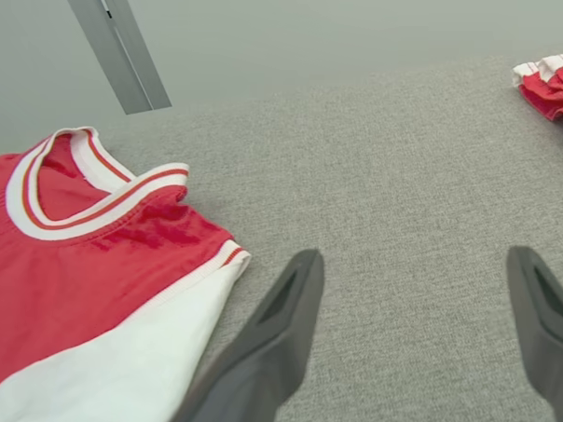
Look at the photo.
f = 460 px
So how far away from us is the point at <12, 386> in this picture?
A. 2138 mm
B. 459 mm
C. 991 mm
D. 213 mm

D

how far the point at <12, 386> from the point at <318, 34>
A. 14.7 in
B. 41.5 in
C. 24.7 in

C

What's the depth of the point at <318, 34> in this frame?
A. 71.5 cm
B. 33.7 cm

A

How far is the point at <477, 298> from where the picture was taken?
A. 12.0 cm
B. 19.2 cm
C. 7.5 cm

B

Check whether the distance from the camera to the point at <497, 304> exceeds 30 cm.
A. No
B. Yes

A

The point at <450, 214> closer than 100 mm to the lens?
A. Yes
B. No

B

